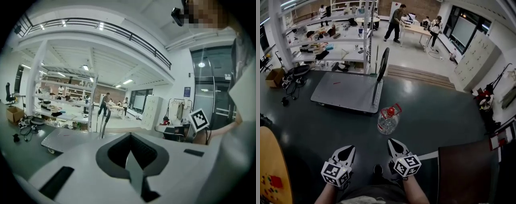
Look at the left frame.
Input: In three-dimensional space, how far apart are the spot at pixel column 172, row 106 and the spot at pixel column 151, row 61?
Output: 2.11 metres.
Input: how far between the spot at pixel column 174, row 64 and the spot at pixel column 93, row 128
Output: 5.14 metres.
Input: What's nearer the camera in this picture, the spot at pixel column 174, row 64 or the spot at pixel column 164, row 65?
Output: The spot at pixel column 164, row 65.
